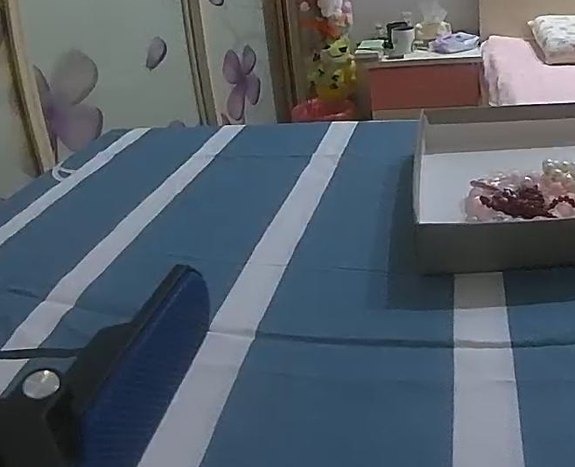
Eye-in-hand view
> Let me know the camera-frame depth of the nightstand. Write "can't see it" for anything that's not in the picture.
1.942 meters
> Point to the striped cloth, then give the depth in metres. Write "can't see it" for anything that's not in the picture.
(347, 427), 0.224 meters
